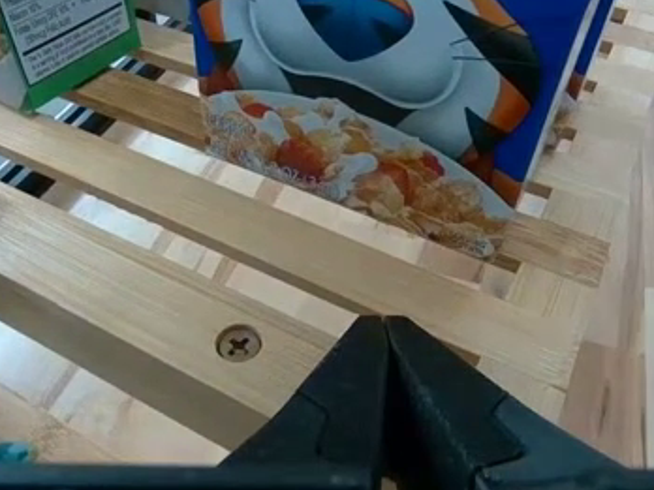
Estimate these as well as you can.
The z-distance from the camera to the surface at [498, 79] is four inches.
Measured point to point, the surface at [498, 79] and the surface at [186, 224] are three inches apart.
From where the picture was taken, the surface at [384, 344] is about four inches away.
Between the surface at [29, 320] and the surface at [510, 406], the greater distance from the camera belongs to the surface at [29, 320].
Between the surface at [384, 344] and the surface at [510, 406], the distance is one inch.
The range from the camera to the surface at [186, 224] is five inches.
